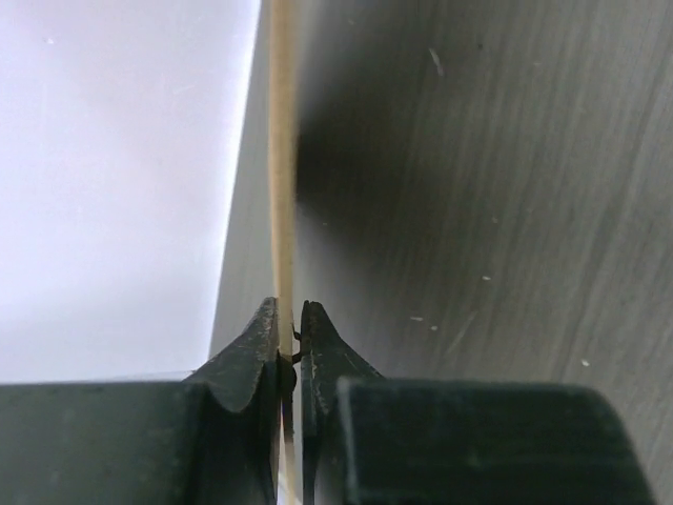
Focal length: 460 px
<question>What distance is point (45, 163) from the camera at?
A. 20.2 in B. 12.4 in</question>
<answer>A</answer>
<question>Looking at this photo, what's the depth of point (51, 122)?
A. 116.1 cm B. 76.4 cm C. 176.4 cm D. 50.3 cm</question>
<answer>D</answer>
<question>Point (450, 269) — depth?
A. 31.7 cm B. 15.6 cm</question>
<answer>A</answer>
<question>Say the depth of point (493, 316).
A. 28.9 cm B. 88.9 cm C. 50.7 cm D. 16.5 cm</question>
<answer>A</answer>
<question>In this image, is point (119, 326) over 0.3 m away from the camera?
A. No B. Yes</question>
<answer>B</answer>
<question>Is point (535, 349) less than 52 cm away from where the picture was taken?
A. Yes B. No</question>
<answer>A</answer>
